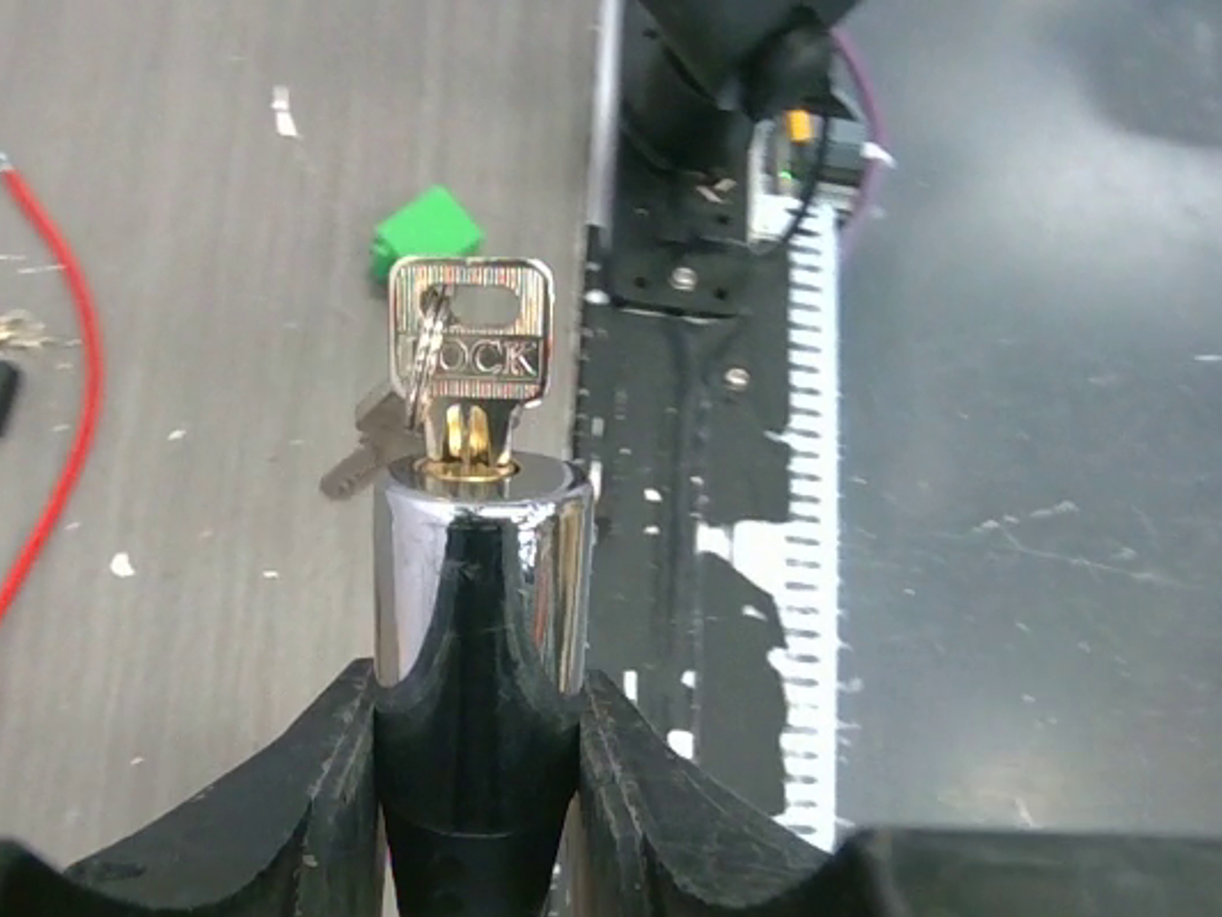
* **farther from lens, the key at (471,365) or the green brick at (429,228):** the green brick
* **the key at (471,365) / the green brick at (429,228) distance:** 359 millimeters
